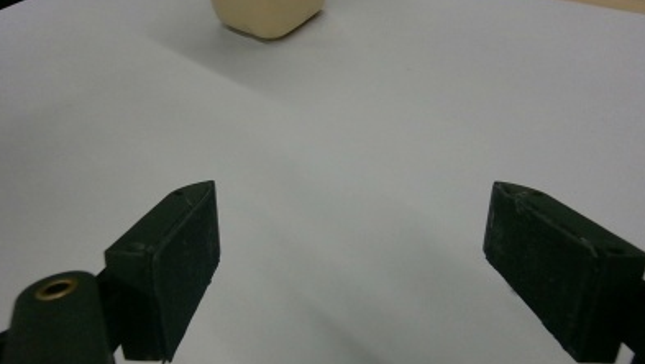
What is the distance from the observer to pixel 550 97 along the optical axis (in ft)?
0.76

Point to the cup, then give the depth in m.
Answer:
(266, 7), 0.274 m

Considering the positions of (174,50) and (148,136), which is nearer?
(148,136)

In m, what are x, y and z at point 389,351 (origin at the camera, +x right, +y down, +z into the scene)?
(0.028, 0.070, 0.148)

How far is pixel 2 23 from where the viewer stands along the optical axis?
14.64 inches

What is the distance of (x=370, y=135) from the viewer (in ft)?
0.74

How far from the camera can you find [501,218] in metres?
0.09

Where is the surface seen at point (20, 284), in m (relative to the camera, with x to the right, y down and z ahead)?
(-0.155, 0.053, 0.181)

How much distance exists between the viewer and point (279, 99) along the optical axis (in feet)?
0.84

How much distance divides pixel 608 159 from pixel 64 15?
49.5 cm

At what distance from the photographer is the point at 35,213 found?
20.9 centimetres

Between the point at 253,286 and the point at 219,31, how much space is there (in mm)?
250

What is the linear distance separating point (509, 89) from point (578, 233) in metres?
0.20

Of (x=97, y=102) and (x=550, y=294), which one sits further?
(x=97, y=102)

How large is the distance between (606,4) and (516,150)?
9.84 inches

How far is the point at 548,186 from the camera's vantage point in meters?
0.19

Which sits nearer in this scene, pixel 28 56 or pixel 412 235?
pixel 412 235

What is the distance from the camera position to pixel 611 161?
0.20 meters
